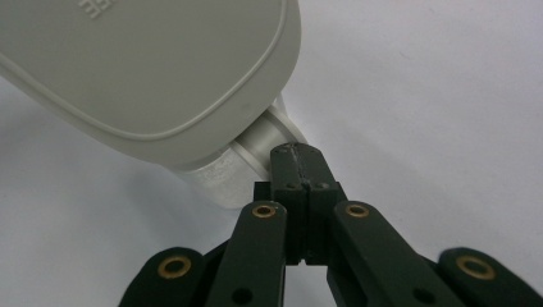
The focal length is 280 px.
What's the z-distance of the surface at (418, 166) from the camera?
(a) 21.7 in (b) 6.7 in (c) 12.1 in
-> (b)
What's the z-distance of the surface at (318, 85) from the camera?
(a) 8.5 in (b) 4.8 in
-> (a)
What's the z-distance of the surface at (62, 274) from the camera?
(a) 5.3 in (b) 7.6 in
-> (b)
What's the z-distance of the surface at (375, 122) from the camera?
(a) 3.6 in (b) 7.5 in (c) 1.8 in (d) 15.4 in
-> (b)
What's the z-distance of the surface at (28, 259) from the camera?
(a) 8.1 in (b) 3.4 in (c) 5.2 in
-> (a)
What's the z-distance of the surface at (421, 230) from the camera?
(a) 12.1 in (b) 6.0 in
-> (b)
